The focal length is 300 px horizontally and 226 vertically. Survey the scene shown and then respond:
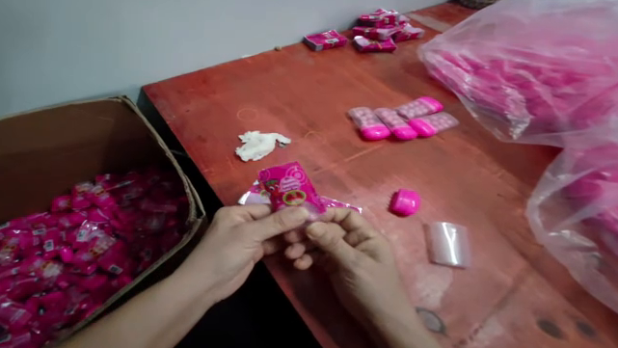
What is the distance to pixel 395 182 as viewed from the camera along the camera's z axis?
422 mm

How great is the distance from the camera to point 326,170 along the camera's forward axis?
41.4 cm

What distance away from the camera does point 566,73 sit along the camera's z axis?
18.06 inches

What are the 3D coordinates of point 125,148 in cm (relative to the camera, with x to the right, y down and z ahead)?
(-37.8, -6.3, 56.4)

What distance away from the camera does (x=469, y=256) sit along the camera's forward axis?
1.276 feet

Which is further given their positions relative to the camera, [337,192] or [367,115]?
[367,115]

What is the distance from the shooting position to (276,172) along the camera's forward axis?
29.1 centimetres

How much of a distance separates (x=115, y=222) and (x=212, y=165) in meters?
0.371

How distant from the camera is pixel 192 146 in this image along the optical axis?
397 millimetres

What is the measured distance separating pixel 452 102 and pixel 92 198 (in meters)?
0.720

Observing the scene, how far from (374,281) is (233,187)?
0.633ft

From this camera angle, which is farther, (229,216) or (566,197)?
(566,197)

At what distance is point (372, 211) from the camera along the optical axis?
15.57 inches

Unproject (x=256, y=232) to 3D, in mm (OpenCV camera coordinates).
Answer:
(-46, 62, 266)

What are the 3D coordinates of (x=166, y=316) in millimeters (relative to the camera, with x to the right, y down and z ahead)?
(-105, 134, 239)

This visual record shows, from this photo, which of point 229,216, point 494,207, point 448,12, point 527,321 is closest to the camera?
point 229,216

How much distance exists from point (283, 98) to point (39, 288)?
0.665 metres

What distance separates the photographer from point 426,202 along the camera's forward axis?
16.50 inches

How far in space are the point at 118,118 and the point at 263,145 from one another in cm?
28.5

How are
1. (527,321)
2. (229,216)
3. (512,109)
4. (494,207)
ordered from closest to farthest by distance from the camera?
1. (229,216)
2. (527,321)
3. (494,207)
4. (512,109)

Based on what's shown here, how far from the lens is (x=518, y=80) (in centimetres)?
47.9

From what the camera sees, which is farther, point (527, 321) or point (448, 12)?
point (448, 12)

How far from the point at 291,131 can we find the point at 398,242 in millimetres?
219
